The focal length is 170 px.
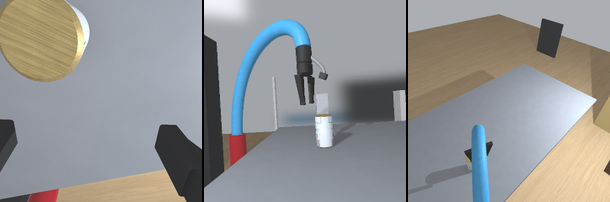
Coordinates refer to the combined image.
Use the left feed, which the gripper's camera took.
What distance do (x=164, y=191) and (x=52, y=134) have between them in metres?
1.33

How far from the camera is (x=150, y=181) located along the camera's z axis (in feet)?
4.22

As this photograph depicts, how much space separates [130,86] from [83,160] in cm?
17.1

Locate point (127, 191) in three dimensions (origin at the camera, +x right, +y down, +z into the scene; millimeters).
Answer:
(202, 699, 1329)

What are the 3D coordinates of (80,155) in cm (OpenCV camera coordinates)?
(-4.0, 10.5, 32.5)

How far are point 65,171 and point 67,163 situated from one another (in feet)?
0.07

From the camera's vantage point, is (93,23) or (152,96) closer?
(93,23)

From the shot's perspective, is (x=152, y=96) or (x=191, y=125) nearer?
(x=152, y=96)

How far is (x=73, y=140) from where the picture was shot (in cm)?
31.0

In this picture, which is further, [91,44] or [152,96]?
[152,96]

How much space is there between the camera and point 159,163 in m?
0.34

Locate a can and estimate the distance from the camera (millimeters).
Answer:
[42, 37], 121 millimeters

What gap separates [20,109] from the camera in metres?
0.28

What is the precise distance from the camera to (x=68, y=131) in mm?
301

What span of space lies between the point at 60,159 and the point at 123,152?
12.2 centimetres

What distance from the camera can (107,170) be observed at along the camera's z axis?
1.119 ft

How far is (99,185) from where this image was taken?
51.00 inches

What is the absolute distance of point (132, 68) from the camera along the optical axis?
25.7cm
